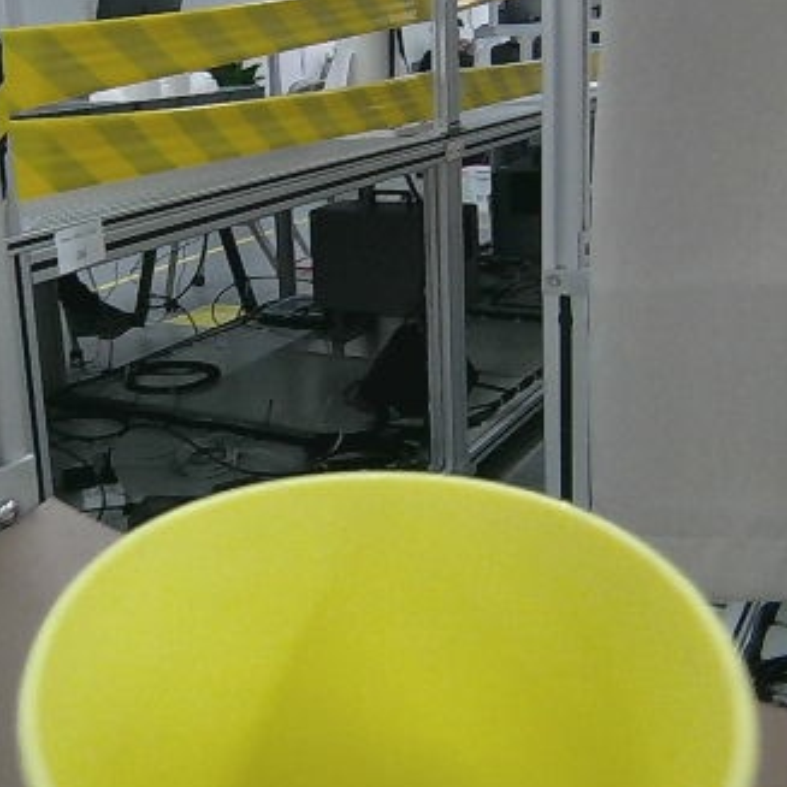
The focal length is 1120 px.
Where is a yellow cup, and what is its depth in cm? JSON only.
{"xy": [362, 667], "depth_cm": 14.9}
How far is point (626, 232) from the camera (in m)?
0.83
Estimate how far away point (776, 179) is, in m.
0.80
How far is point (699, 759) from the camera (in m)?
0.11
